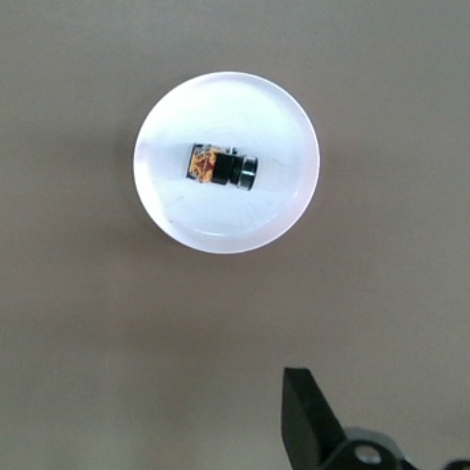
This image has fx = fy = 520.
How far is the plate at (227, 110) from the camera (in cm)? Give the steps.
True size ~ 18.6 cm
Edge pixels: (161, 228), (292, 97)
Apparent size = sqrt((292 - 161)**2 + (228 - 97)**2) = 185 px
Distance = focal length * true size / apparent size = 520 * 18.6 / 185 = 52.3 cm
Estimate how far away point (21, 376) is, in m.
0.60
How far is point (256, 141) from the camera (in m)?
0.52
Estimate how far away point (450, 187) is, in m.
0.53
